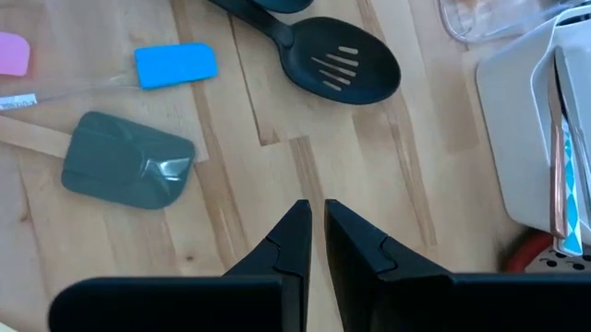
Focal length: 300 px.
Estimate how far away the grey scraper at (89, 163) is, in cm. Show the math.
True size ≈ 6.0 cm
Edges: (81, 193), (104, 114)
Apparent size = √((104 − 81)² + (193 − 114)²) = 82 px
Distance from the camera = focal length × true size / apparent size = 300 × 6.0 / 82 = 22.0 cm
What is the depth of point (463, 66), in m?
0.304
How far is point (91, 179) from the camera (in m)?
0.217
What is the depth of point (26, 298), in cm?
21.2
